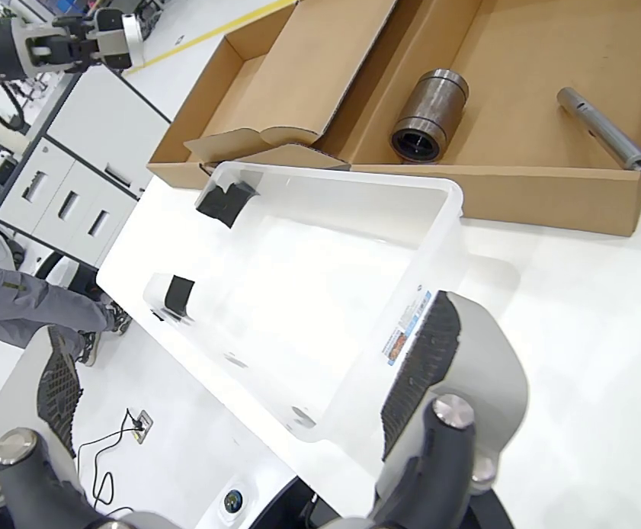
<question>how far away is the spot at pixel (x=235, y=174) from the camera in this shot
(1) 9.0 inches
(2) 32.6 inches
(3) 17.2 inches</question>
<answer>(3) 17.2 inches</answer>
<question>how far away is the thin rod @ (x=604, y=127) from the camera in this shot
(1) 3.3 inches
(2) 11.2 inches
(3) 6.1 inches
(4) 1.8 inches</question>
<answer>(2) 11.2 inches</answer>
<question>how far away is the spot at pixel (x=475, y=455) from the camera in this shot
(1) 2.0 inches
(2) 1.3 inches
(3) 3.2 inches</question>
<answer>(3) 3.2 inches</answer>
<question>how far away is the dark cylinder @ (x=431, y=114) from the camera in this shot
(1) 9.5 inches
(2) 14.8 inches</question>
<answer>(2) 14.8 inches</answer>
